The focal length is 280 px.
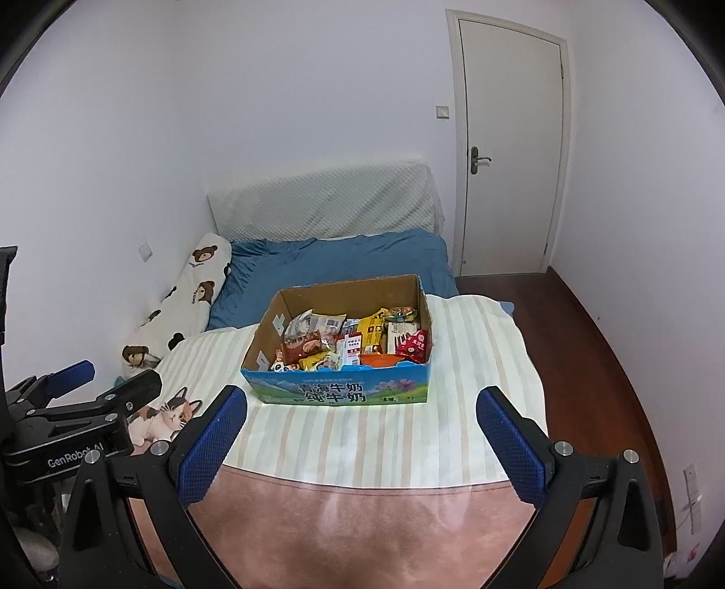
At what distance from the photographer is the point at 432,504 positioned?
0.34m

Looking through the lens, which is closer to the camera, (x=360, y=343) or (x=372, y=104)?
(x=360, y=343)

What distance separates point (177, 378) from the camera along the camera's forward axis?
585mm

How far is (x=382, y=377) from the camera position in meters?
0.44

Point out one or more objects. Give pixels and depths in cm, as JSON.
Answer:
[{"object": "plain white panel door", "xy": [512, 149], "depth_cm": 147.7}]

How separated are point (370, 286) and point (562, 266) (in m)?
1.84

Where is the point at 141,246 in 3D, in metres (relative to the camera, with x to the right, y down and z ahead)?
(-1.120, -0.282, 1.093)

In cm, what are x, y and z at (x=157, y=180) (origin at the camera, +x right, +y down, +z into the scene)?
(-114.0, -68.6, 116.6)

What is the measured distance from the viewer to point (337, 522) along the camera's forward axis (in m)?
0.34

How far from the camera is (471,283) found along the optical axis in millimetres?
1928

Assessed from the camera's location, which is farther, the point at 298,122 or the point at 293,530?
the point at 298,122

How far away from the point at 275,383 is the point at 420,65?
1856 millimetres

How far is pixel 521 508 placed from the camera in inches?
11.26

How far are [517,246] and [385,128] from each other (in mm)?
1284

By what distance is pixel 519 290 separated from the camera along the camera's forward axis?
1.80m

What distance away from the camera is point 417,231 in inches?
69.01

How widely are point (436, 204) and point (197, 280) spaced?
1.55m
